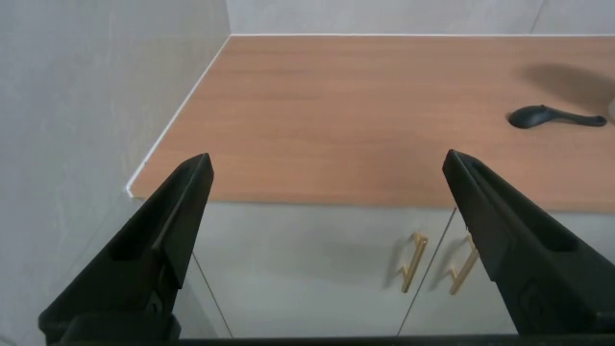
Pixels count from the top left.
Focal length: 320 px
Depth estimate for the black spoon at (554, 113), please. 490 mm
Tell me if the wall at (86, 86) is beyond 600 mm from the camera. No
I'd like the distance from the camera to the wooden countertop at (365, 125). 505 mm
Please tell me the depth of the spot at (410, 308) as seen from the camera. 654 mm
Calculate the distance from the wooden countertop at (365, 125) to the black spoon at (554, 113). 297 mm
